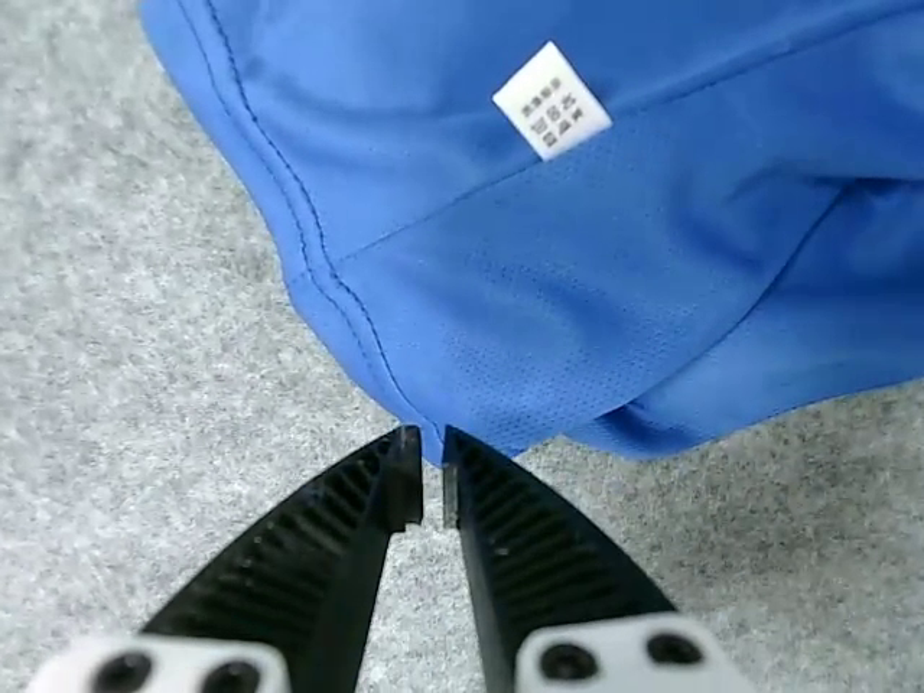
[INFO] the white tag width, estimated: 1.8 cm.
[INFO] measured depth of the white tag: 15.1 cm.
